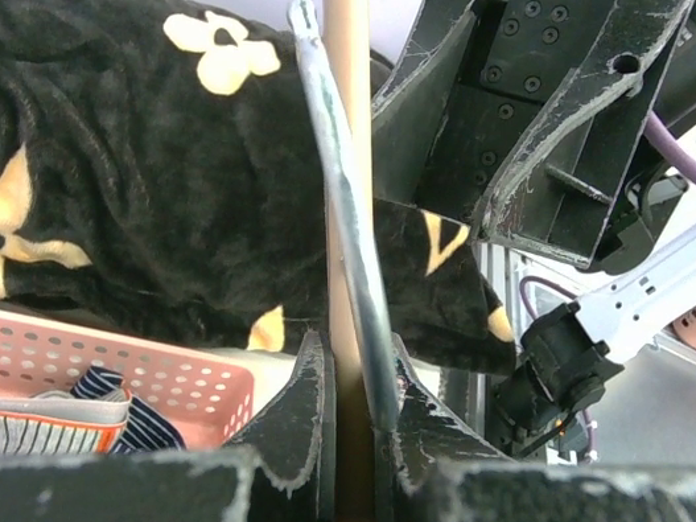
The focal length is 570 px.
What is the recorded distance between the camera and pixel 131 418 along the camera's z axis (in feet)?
1.292

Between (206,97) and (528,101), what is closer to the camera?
(528,101)

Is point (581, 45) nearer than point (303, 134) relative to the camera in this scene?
Yes

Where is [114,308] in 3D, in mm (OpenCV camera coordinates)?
(-178, 37, 441)

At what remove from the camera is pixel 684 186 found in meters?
0.311

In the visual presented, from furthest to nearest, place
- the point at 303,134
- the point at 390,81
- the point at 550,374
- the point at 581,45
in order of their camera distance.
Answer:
the point at 550,374 > the point at 303,134 > the point at 581,45 > the point at 390,81

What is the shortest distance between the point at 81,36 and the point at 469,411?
19.24 inches

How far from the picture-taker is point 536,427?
0.581 m

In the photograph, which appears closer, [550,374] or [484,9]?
[484,9]

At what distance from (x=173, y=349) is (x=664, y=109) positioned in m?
0.339

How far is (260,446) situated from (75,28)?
424 millimetres

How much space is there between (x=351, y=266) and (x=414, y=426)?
0.045 meters

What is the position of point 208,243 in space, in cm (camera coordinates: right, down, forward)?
(-10.9, -1.3, 45.2)

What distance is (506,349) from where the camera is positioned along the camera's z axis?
23.35 inches

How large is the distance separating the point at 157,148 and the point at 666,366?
0.770 metres

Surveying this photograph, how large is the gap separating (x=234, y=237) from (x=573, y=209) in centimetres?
31.4

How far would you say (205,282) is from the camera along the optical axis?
18.28 inches

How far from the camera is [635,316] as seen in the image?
0.491 metres

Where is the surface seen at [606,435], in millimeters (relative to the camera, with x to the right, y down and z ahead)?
(310, 209, 664)

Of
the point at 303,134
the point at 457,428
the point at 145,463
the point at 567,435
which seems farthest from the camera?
the point at 567,435

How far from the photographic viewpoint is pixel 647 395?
755 mm

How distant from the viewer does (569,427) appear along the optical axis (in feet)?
2.046

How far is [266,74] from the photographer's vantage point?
0.484 metres
